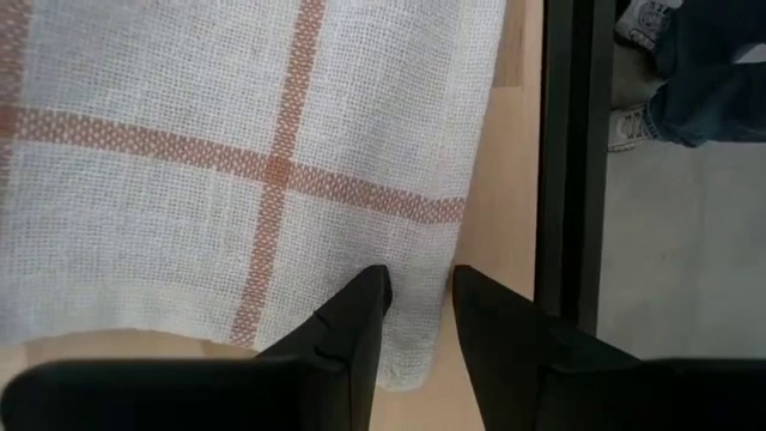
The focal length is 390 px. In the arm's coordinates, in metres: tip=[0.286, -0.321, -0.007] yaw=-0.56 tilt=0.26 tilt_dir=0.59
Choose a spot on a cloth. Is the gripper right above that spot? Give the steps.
Cloth: pixel (241, 133)
Spot straight below the gripper: (421, 285)
Gap right in the picture ≈ -0.048 m
Gap up in the picture ≈ 0.043 m
Picture right, in the arm's axes = (cos(yaw), sin(yaw)) = (cos(-0.56), sin(-0.56)) = (0.847, -0.531)
Picture up, in the arm's axes = (-sin(yaw), cos(yaw)) = (0.531, 0.847)
Move = gap right * picture right + gap up * picture up = -0.048 * (0.847, -0.531) + 0.043 * (0.531, 0.847) = (-0.018, 0.062) m
New position = tip + move = (0.286, -0.321) + (-0.018, 0.062) = (0.268, -0.259) m
Length of the move = sqrt((-0.018)^2 + 0.062^2) = 0.065 m
Lined up (within 0.02 m)? 0.065 >= 0.02, so no
